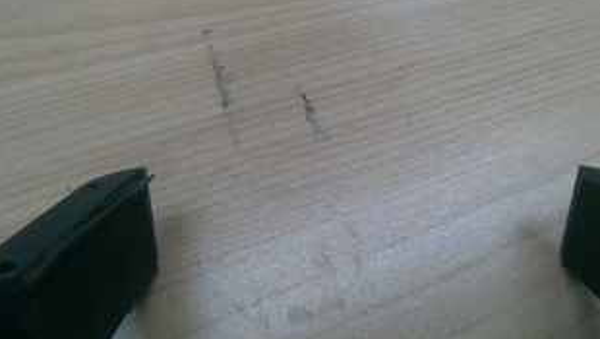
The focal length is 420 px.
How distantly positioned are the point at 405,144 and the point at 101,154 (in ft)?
0.26

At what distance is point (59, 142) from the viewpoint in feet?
0.37

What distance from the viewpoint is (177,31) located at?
128 millimetres

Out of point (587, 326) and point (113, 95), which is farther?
point (113, 95)

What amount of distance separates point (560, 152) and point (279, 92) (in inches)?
2.99

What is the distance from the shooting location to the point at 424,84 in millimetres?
116

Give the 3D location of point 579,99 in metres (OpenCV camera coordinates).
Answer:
(0.077, -0.019, 0.112)

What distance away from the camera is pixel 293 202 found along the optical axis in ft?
0.34

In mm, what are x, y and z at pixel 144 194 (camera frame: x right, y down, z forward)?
(-30, 5, 81)

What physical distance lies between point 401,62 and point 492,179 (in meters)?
0.04

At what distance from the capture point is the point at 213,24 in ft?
0.42

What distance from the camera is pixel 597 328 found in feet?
0.29

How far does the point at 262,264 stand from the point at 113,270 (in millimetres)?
35

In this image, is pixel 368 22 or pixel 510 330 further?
pixel 368 22

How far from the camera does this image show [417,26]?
0.12 meters

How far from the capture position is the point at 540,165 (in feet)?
0.34

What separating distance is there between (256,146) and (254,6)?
0.163ft

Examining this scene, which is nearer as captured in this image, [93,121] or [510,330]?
[510,330]

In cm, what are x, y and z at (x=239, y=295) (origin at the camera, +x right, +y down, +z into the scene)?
(-1.4, 2.8, 9.5)

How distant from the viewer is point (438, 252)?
0.318 feet
